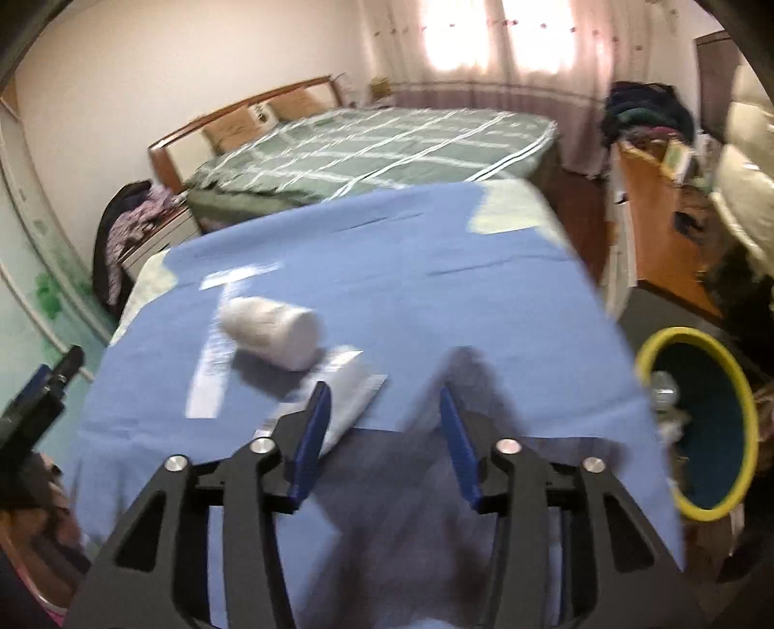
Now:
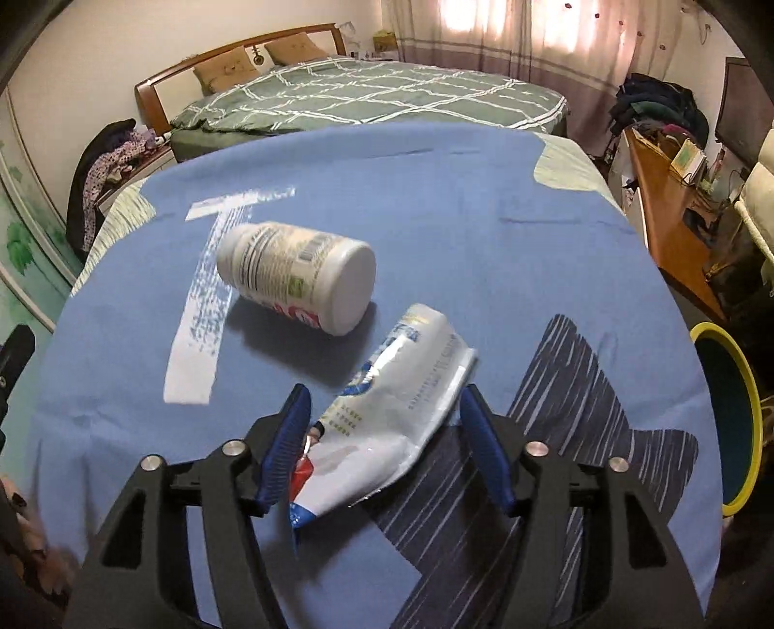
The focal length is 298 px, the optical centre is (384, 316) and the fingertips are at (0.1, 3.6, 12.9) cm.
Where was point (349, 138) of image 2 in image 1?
[323, 214]
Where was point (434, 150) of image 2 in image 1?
[387, 218]
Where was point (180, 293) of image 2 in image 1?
[198, 344]
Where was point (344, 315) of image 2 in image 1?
[297, 358]
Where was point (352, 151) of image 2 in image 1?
[324, 225]
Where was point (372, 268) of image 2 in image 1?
[316, 325]
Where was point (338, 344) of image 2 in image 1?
[301, 377]
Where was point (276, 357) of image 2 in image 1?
[262, 387]
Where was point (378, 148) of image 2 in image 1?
[344, 220]
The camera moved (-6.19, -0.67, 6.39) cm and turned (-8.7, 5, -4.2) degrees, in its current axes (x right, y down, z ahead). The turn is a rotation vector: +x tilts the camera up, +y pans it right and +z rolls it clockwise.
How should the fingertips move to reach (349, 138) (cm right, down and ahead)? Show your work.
Match in image 1: (323, 214)
Lens distortion: large, but it mostly cancels out here
Without the rotation = (323, 214) rotated by (8.7, -5, 4.2) degrees = (300, 152)
Parallax in x = 300 - 349 = -49 px
Pixels from centre = 300 - 384 = -84 px
Depth = (focal length · move right - pixels from centre · move ahead) / parallax = (298 · (-6.19) - (-84) · 6.39) / (-49) = (-1844.62 - (-536.76)) / (-49) = -1307.86 / (-49) = 26.7 cm
Right of the camera ≈ -3.5 cm
Down from the camera ≈ -18.3 cm
Offset = (right, down, depth) - fingertips = (-3.5, -18.3, 26.7) - (0.1, 3.6, 12.9) = (-3.6, -21.9, 13.8) cm
Between the fingers? no
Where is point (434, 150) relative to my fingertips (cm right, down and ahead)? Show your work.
Match in image 1: (387, 218)
Lens distortion: too large to triangulate
Estimated depth ≈ 25.3 cm
Right of the camera ≈ 4.9 cm
Down from the camera ≈ -16.0 cm
Offset = (right, down, depth) - fingertips = (4.9, -16.0, 25.3) - (0.1, 3.6, 12.9) = (4.8, -19.6, 12.4) cm
Between the fingers? no
